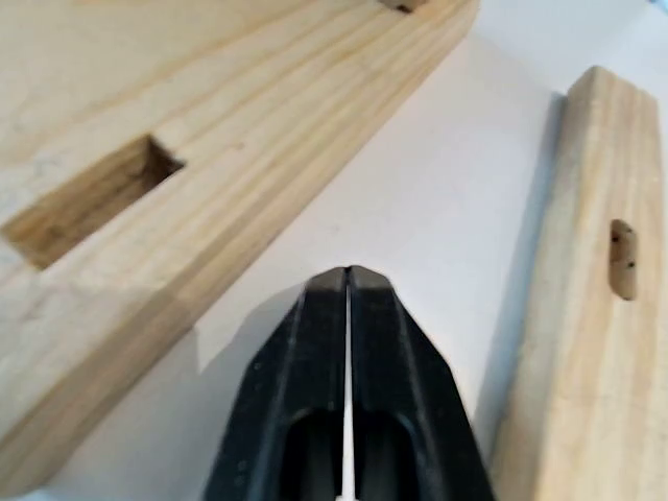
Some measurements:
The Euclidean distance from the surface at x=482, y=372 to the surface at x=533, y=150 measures 12 cm.
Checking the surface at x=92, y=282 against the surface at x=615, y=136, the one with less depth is the surface at x=92, y=282.
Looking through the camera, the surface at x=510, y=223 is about 13 cm away.
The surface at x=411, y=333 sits 7 cm from the camera.
